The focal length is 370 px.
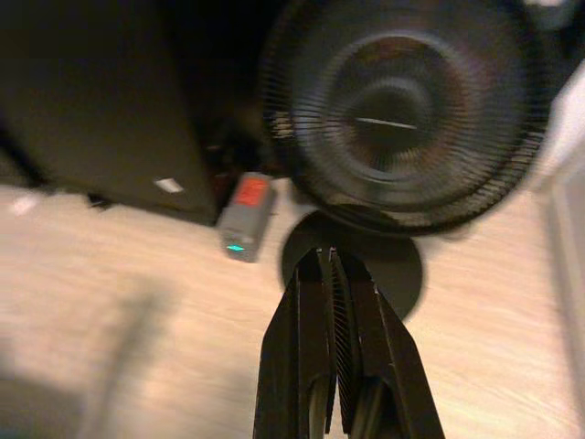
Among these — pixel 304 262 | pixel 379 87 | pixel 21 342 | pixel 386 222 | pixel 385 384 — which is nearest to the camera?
pixel 385 384

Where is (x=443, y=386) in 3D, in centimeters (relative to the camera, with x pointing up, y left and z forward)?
(-31.6, -28.2, 68.2)

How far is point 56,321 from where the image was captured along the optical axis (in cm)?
77.3

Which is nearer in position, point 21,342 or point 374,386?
point 374,386

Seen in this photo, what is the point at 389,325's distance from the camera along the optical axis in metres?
0.076

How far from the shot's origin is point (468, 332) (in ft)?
2.432

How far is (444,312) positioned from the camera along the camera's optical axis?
0.766 meters

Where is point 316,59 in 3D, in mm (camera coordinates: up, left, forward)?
(193, -31, 457)

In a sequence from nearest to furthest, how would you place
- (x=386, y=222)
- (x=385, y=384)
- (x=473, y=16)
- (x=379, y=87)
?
(x=385, y=384) < (x=473, y=16) < (x=379, y=87) < (x=386, y=222)

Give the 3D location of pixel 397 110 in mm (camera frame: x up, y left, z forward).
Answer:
(130, -130, 456)

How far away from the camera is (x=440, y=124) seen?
1.484 ft

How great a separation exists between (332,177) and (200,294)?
429 millimetres

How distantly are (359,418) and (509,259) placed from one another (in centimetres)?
91.0

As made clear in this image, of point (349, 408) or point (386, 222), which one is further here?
point (386, 222)

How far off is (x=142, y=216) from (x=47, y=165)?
225mm

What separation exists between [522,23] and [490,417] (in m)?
0.633

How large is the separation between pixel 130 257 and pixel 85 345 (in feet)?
0.658

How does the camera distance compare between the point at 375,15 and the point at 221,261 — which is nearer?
the point at 375,15

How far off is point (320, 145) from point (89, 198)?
0.648m

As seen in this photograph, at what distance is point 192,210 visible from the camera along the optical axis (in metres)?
0.807

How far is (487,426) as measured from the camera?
645 millimetres

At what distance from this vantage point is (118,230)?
35.03 inches

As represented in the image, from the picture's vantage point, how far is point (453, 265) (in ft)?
2.720
